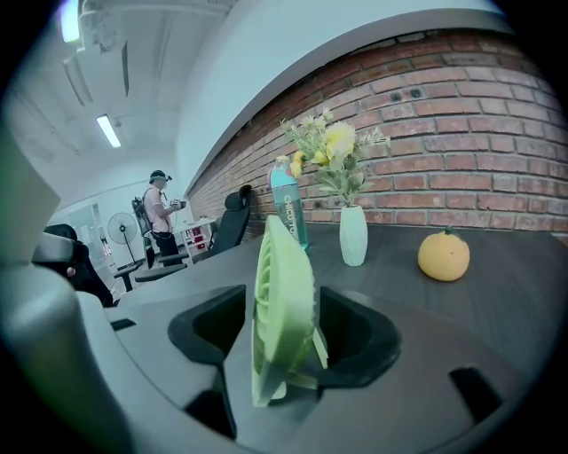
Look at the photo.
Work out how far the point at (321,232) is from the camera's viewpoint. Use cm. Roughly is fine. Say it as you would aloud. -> fifty centimetres
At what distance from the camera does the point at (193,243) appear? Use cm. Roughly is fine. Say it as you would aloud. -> one hundred sixty-three centimetres
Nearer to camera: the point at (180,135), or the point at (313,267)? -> the point at (313,267)
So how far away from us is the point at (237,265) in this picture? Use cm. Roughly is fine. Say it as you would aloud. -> thirty-eight centimetres
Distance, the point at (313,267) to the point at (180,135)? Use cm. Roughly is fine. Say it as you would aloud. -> three hundred twenty-eight centimetres
